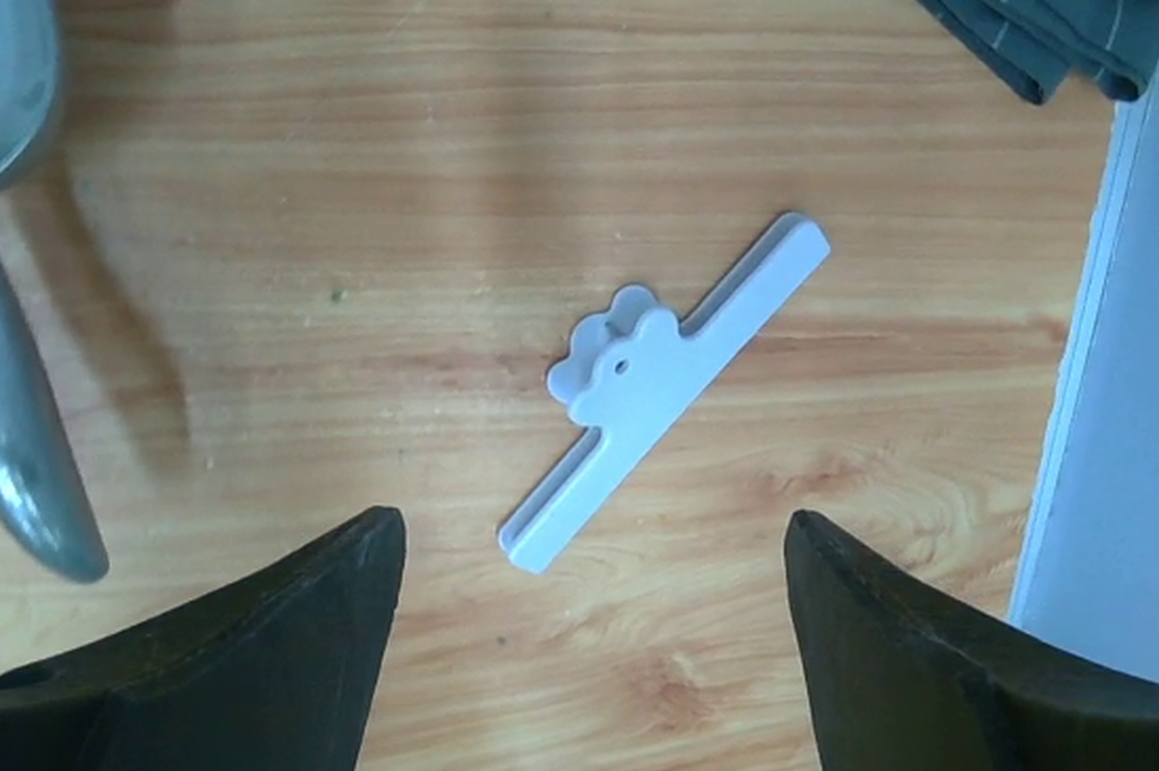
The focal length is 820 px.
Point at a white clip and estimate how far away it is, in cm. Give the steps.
Location: (637, 367)
Opposite edges: (582, 319), (683, 410)
Span in pixels = sqrt((683 - 582)**2 + (410 - 319)**2) = 136 px
Real span ~ 4.6 cm
Distance from the camera = focal length * real span / span in pixels = 820 * 4.6 / 136 = 27.7 cm
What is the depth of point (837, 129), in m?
0.263
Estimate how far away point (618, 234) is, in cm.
25.7
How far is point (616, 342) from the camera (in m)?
0.247
